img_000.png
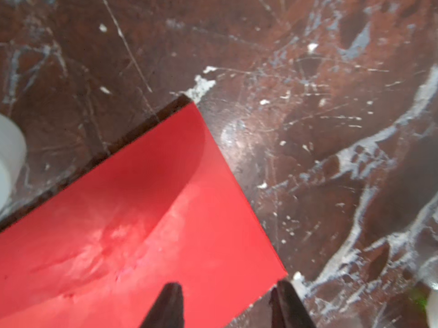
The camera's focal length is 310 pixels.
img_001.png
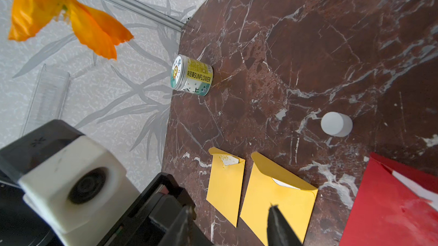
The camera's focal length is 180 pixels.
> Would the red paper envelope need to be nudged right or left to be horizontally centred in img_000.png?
right
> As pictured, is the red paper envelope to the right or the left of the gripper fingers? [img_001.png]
right
